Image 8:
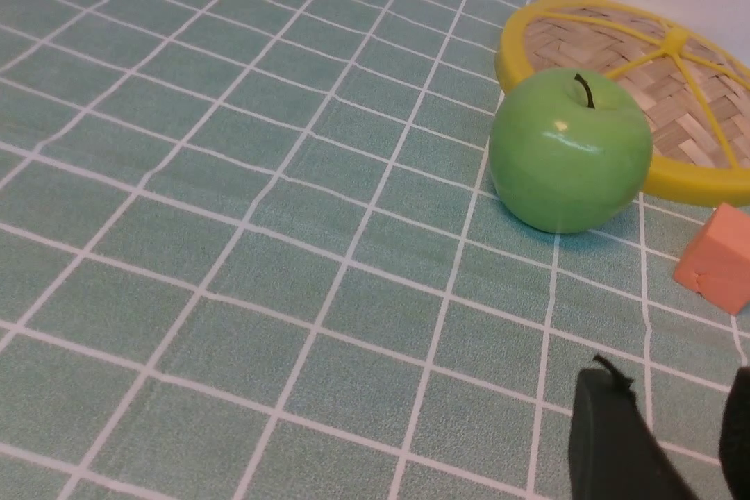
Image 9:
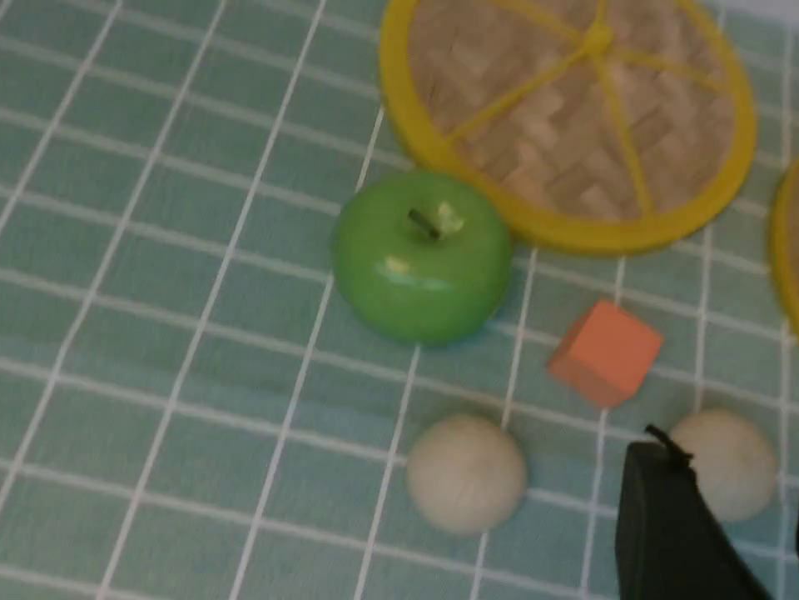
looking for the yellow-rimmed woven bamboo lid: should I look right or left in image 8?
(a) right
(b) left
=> (a) right
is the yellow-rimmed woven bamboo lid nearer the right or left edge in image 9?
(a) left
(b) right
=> (b) right
